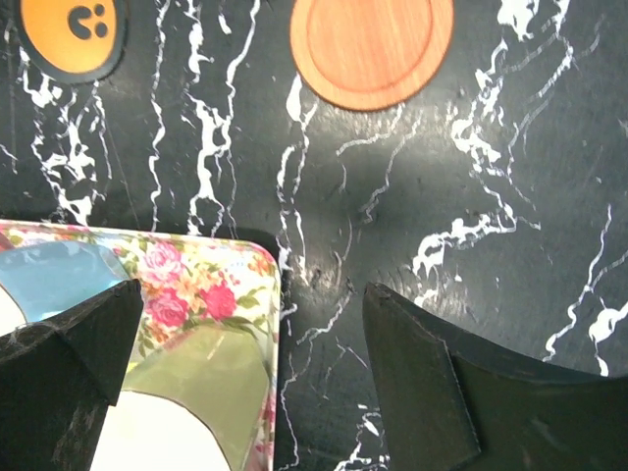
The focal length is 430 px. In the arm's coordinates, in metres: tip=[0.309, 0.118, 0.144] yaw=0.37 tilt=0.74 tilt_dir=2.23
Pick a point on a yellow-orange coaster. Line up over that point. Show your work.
Yellow-orange coaster: at (369, 44)
Spot straight below the gripper: (308, 233)
Gap right in the picture ≈ 0.035 m
Gap up in the picture ≈ 0.111 m
Picture right, in the arm's axes = (cos(yaw), sin(yaw)) = (cos(0.37), sin(0.37)) = (0.932, 0.362)
Picture up, in the arm's axes = (-sin(yaw), cos(yaw)) = (-0.362, 0.932)
Move = gap right × picture right + gap up × picture up = 0.035 × (0.932, 0.362) + 0.111 × (-0.362, 0.932) = (-0.008, 0.116) m
Target = tip + move = (0.309, 0.118) + (-0.008, 0.116) = (0.301, 0.234) m
Length of the move = √((-0.008)² + 0.116²) = 0.116 m
Lined up to begin with (within 0.02 m)? 0.116 ≥ 0.02, so no
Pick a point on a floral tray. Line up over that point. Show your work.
Floral tray: at (210, 280)
Spot straight below the gripper: (308, 233)
Gap right in the picture ≈ -0.068 m
Gap up in the picture ≈ -0.034 m
Picture right, in the arm's axes = (cos(yaw), sin(yaw)) = (cos(0.37), sin(0.37)) = (0.932, 0.362)
Picture up, in the arm's axes = (-sin(yaw), cos(yaw)) = (-0.362, 0.932)
Move = gap right × picture right + gap up × picture up = -0.068 × (0.932, 0.362) + (-0.034) × (-0.362, 0.932) = (-0.051, -0.056) m
Target = tip + move = (0.309, 0.118) + (-0.051, -0.056) = (0.258, 0.062) m
Length of the move = √((-0.051)² + (-0.056)²) = 0.076 m
Lined up to begin with (within 0.02 m)? 0.076 ≥ 0.02, so no
